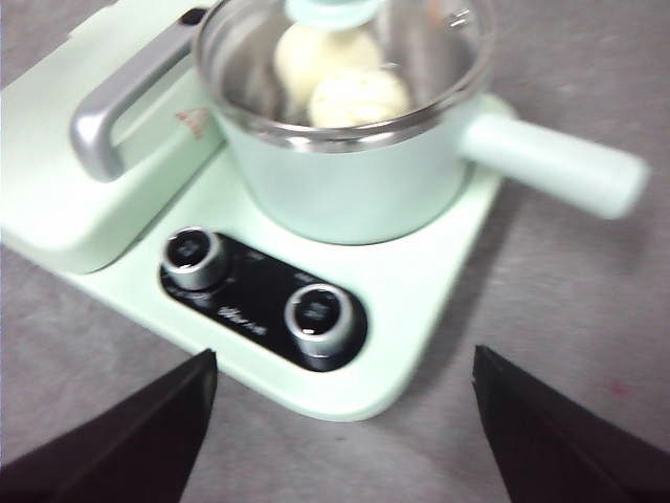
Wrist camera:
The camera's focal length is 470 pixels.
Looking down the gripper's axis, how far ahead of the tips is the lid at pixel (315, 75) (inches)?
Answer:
7.8 in
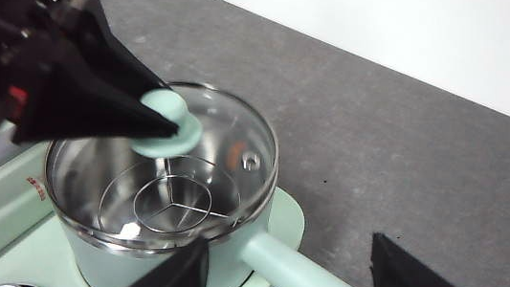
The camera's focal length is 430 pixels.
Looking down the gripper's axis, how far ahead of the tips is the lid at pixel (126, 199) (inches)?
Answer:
7.6 in
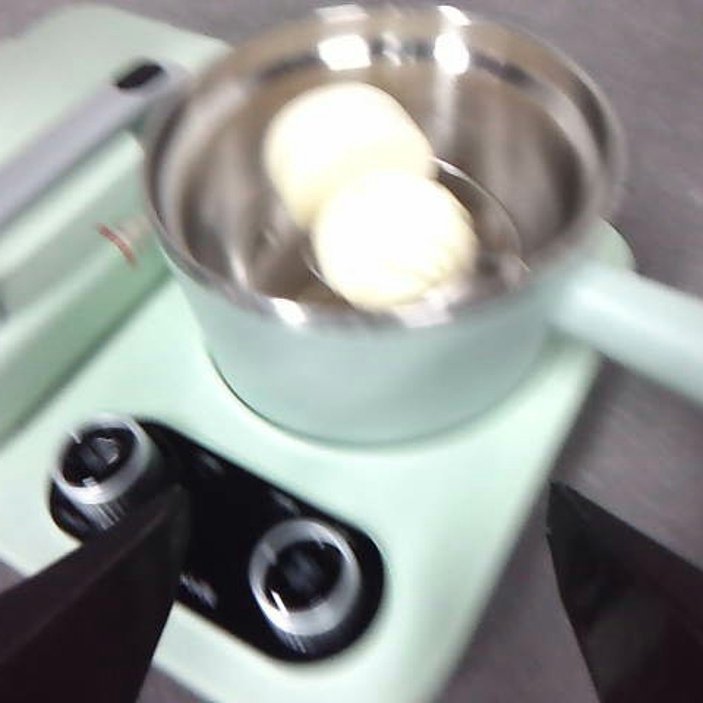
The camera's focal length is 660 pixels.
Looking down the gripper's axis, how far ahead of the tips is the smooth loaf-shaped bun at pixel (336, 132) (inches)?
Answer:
6.1 in
